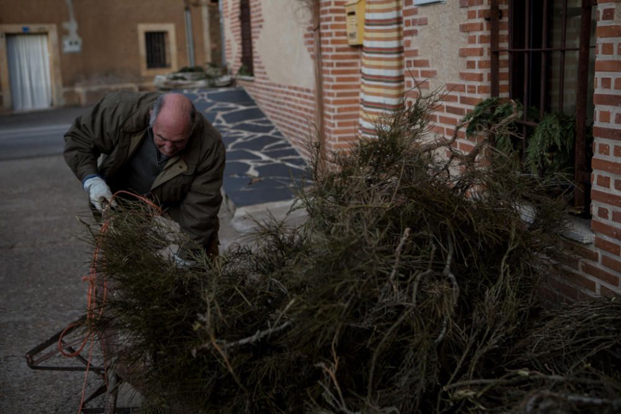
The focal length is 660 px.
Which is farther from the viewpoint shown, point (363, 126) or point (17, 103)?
point (17, 103)

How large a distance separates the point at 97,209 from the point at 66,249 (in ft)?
10.5

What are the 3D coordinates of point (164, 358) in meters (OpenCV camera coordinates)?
(-0.53, 0.55, 2.37)

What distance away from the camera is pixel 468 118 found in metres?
4.05

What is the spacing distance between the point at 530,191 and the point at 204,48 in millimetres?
23090

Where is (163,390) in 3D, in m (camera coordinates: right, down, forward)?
(-0.54, 0.67, 2.40)

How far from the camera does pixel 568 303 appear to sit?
3.37 meters

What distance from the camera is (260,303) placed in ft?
8.03

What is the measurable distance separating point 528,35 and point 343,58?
3698 millimetres

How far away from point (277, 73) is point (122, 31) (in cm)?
1583

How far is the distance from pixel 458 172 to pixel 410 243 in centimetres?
103

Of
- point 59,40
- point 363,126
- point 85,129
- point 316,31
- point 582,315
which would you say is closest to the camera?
point 582,315

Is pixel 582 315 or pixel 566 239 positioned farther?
pixel 566 239

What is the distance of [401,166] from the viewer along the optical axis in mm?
2621

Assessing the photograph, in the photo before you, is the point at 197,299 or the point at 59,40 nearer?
the point at 197,299

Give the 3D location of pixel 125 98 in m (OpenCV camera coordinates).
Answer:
(-1.11, -0.66, 3.96)

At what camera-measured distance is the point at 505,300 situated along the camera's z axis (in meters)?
2.40

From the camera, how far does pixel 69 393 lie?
3750 millimetres

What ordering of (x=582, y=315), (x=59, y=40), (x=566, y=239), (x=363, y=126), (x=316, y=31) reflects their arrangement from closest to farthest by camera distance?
(x=582, y=315) → (x=566, y=239) → (x=363, y=126) → (x=316, y=31) → (x=59, y=40)

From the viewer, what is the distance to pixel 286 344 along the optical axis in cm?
222

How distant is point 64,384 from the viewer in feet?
12.7

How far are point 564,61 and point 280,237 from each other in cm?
195

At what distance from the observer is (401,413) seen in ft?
6.92
